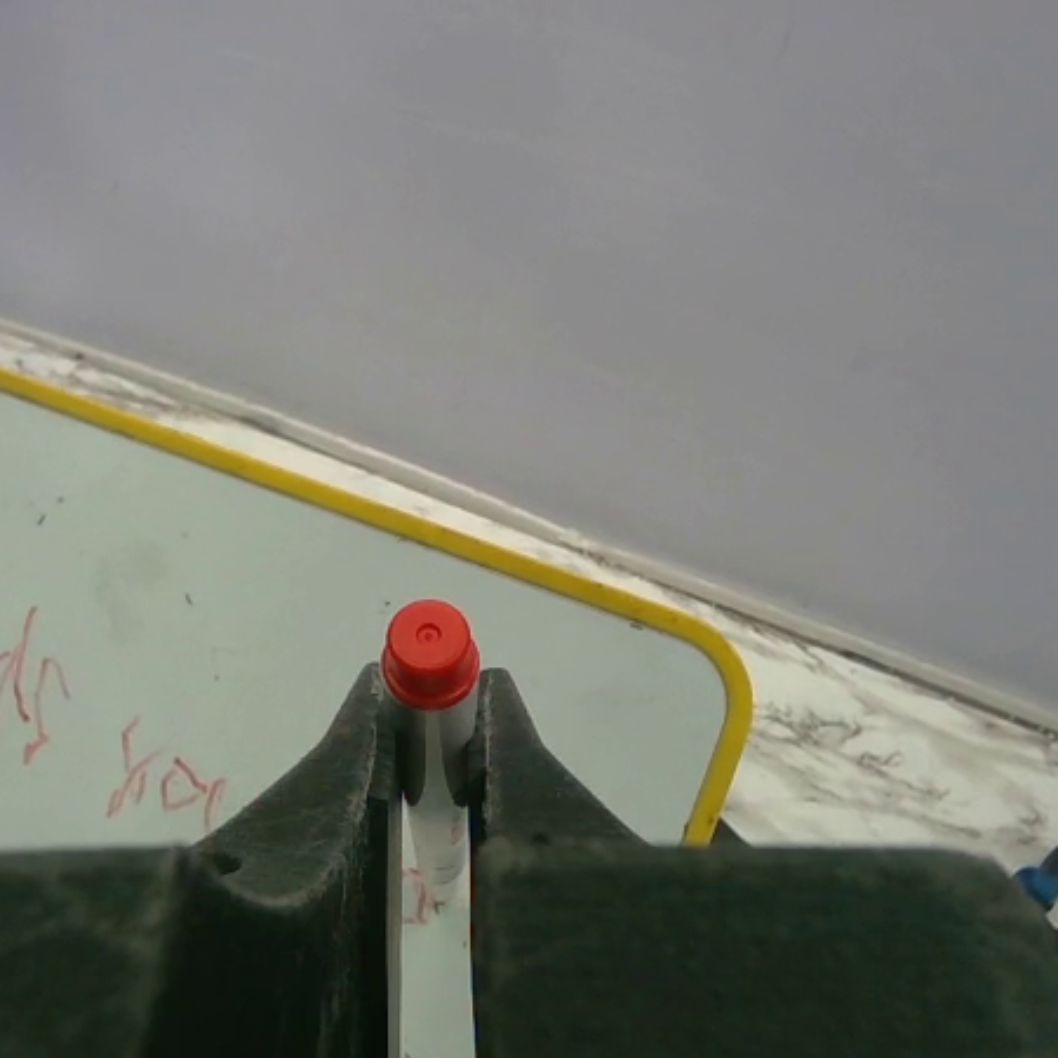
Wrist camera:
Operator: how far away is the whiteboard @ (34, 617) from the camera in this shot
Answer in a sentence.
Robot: The distance between the lens and the whiteboard @ (34, 617) is 23.0 centimeters.
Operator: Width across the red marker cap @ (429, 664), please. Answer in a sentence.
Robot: Edge to edge, the red marker cap @ (429, 664) spans 1.1 centimeters.
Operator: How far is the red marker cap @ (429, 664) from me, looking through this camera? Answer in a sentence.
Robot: The camera is separated from the red marker cap @ (429, 664) by 10.7 centimeters.
